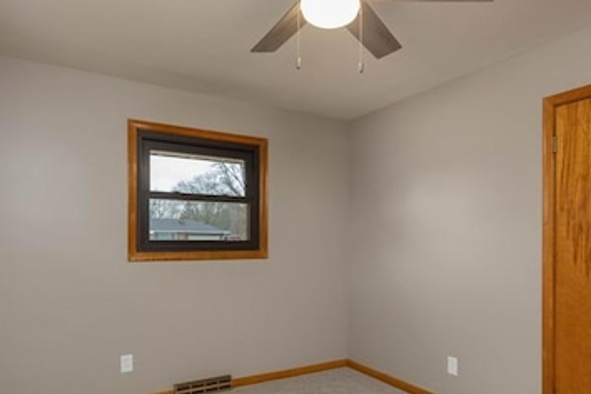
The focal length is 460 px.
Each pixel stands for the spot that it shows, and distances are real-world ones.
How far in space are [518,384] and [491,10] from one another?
7.17 ft

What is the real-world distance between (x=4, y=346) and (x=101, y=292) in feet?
2.15

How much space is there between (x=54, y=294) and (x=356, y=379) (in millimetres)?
2487

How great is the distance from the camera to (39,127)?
321 cm

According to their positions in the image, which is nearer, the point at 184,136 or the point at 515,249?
the point at 515,249

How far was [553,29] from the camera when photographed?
2586 millimetres

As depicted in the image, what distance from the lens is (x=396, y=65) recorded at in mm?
3155

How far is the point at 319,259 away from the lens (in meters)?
4.29

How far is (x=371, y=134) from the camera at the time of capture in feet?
13.8

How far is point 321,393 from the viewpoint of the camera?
355 centimetres

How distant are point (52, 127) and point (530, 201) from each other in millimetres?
3164

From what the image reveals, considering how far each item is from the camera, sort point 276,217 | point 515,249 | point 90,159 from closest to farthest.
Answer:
point 515,249 → point 90,159 → point 276,217

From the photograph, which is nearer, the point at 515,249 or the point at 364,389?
the point at 515,249

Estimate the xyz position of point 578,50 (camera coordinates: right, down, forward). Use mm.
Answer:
(1588, -805, 2589)

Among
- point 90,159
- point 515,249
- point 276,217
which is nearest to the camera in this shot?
point 515,249

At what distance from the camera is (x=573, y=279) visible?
2.50 meters

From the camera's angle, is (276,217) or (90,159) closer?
(90,159)

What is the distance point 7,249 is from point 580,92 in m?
3.60

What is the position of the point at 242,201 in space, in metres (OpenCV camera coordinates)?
(-0.45, 0.05, 4.00)

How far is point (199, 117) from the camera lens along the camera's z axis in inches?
150

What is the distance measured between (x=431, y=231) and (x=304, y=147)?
1.44 metres

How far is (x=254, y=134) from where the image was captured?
404 centimetres

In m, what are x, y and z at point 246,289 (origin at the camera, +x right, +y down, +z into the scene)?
(-0.42, 0.81, 3.89)
